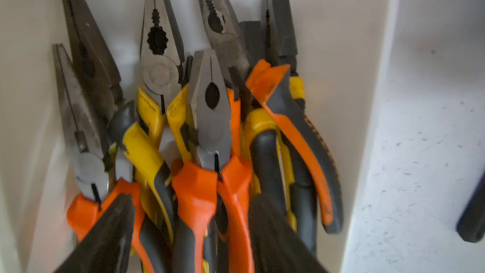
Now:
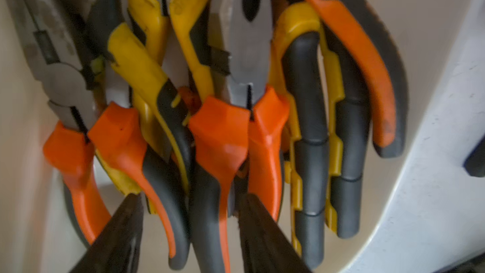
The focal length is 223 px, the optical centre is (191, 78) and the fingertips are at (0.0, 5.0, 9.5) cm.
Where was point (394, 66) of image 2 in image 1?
[326, 164]
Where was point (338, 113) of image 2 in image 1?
[291, 193]
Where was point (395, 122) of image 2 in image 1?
[331, 206]
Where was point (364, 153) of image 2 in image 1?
[316, 227]
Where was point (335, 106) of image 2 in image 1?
[289, 187]
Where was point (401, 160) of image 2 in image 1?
[344, 235]
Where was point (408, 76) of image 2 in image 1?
[338, 170]
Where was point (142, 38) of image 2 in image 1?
[146, 130]
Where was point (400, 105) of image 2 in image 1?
[334, 193]
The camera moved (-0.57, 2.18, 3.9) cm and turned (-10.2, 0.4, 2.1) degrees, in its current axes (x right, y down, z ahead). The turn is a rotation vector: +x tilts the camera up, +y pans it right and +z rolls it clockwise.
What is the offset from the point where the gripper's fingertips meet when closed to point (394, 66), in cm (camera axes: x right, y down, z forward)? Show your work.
Same point in image 1: (326, 164)
Lens distortion: small
Corrected for the turn = (326, 164) rotated by (10.2, -0.4, -2.1) degrees = (320, 116)
Disparity in x = 320 - 394 = -74 px
Pixels from centre = 320 - 191 = 129 px
Depth = (focal length · move right - pixels from centre · move ahead) / disparity = (223 · (-0.57) - 129 · 3.9) / (-74) = (-127.11 - 503.1) / (-74) = -630.21 / (-74) = 8.5 cm
Right of the camera = (x - centre x) · depth / focal length = (394 - 191) · 8.5 / 223 = 7.7 cm
Down from the camera = (y - centre y) · depth / focal length = (66 - 78) · 8.5 / 223 = -0.5 cm
From the fingertips = (right, down, depth) - fingertips = (7.7, -0.5, 8.5) - (0.0, 5.0, 9.5) = (7.7, -5.5, -1.0) cm
Between the fingers? no
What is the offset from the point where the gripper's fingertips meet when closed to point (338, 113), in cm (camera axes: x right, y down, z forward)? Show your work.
Same point in image 1: (291, 193)
Lens distortion: small
Corrected for the turn = (291, 193) rotated by (10.2, -0.4, -2.1) degrees = (285, 143)
Disparity in x = 285 - 338 = -53 px
Pixels from centre = 285 - 191 = 94 px
Depth = (focal length · move right - pixels from centre · move ahead) / disparity = (223 · (-0.57) - 94 · 3.9) / (-53) = (-127.11 - 366.6) / (-53) = -493.71 / (-53) = 9.3 cm
Right of the camera = (x - centre x) · depth / focal length = (338 - 191) · 9.3 / 223 = 6.1 cm
Down from the camera = (y - centre y) · depth / focal length = (113 - 78) · 9.3 / 223 = 1.5 cm
From the fingertips = (right, down, depth) - fingertips = (6.1, 1.5, 9.3) - (0.0, 5.0, 9.5) = (6.1, -3.5, -0.2) cm
Between the fingers? no
